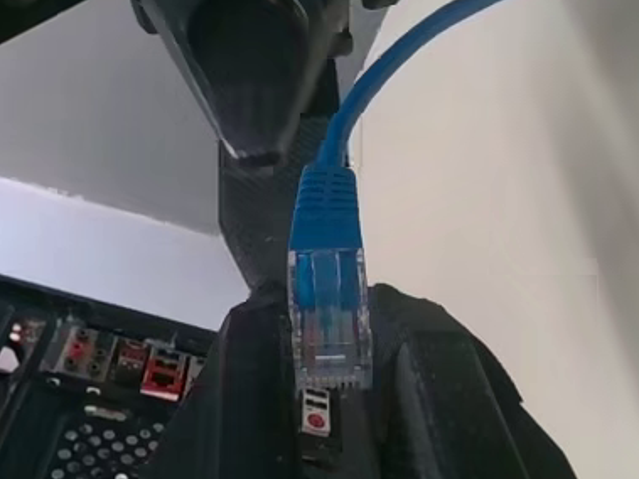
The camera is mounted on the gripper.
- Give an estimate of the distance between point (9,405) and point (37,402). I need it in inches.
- Best guess: 0.5 inches.
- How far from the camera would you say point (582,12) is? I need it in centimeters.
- Roughly 27.2 centimeters.
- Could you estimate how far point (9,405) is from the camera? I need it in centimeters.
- 29.1 centimeters.
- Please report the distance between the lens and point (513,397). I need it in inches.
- Roughly 2.7 inches.
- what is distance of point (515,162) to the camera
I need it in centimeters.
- It's about 29.9 centimeters away.
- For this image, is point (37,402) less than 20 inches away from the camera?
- Yes
